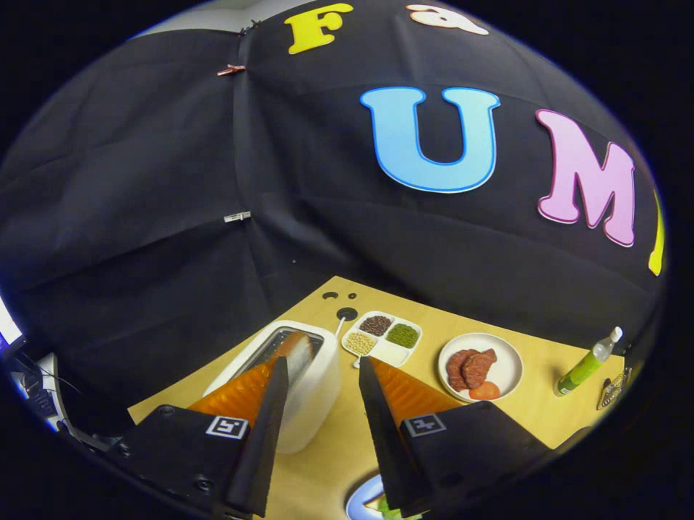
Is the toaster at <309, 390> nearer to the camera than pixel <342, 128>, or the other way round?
toaster at <309, 390>
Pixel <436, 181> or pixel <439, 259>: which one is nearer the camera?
pixel <436, 181>
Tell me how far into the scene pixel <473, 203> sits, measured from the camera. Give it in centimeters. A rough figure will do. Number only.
47
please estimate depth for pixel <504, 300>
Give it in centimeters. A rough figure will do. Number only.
51
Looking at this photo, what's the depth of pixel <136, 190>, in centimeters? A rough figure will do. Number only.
43
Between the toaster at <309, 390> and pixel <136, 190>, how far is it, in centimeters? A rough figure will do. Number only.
70
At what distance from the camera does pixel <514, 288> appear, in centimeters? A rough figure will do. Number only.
49
